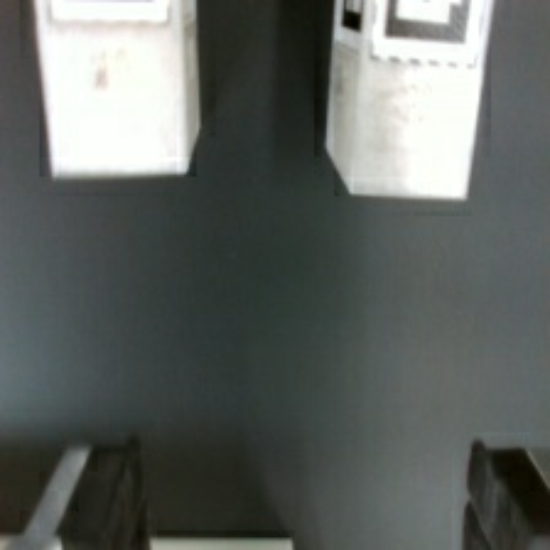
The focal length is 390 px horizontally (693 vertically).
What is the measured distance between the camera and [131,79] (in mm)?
84

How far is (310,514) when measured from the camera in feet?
0.500

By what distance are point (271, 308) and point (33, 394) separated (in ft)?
0.268

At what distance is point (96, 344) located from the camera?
130mm

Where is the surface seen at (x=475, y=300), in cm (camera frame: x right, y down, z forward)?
(7.1, 0.6, 14.1)

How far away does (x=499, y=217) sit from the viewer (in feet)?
0.442

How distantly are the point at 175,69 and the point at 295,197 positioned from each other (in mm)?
51

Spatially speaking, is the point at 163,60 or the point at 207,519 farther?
the point at 207,519

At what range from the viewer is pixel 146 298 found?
0.128 metres

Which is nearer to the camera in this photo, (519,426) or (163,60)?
(163,60)

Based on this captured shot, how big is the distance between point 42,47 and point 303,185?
0.073 m

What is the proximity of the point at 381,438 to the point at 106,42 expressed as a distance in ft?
0.391

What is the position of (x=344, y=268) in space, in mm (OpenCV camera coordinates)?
(23, 0, 133)

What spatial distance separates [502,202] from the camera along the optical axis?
134 millimetres

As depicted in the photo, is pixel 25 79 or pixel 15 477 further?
pixel 15 477

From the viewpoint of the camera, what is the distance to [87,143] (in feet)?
0.282

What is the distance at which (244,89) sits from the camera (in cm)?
11.7

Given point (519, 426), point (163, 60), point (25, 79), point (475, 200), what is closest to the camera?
point (163, 60)

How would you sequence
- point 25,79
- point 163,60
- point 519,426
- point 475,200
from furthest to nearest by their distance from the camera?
point 519,426, point 475,200, point 25,79, point 163,60

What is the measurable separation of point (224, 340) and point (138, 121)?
0.059 meters

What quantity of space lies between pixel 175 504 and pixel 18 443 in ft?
0.179

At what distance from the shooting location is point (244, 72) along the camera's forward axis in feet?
0.382

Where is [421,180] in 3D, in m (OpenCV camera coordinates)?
(0.035, -0.013, 0.096)
